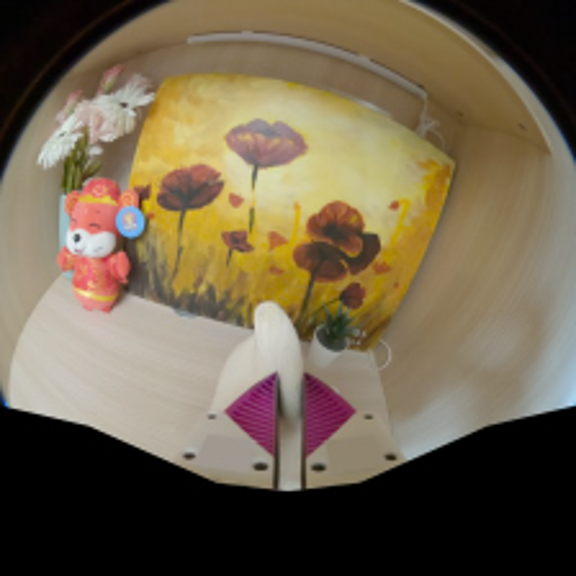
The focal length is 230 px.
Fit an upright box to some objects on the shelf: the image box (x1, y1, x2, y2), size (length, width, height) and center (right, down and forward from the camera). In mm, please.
flower vase: [309, 324, 350, 368]; [52, 22, 54]; [53, 106, 351] mm
small potted plant: [309, 283, 365, 368]; [86, 66, 118]; [78, 70, 354] mm

